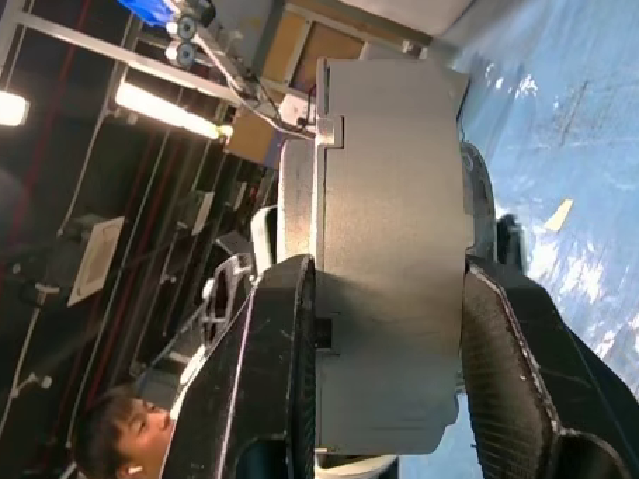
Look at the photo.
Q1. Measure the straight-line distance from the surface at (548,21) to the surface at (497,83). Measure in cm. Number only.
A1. 10.9

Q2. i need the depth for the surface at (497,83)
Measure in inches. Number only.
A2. 26.1

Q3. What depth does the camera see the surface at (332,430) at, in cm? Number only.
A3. 10.7

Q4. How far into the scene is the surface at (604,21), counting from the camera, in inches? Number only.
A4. 16.8

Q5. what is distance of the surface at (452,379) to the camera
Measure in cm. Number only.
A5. 10.1

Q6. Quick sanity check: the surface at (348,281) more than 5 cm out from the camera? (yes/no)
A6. yes

